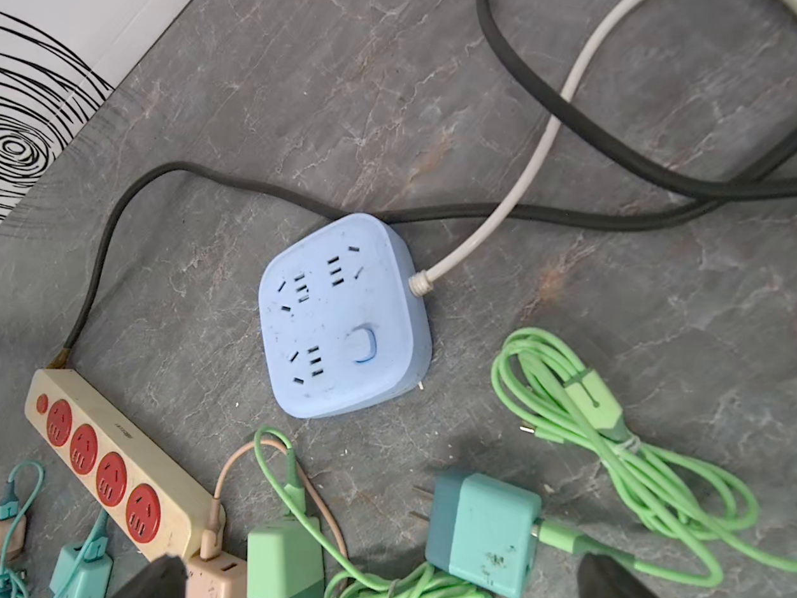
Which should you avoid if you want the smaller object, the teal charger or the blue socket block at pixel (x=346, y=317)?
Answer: The blue socket block
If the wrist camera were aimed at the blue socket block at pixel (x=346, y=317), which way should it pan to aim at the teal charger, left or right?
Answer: Right
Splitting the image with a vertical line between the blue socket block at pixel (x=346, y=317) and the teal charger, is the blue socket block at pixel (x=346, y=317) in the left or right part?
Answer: Left
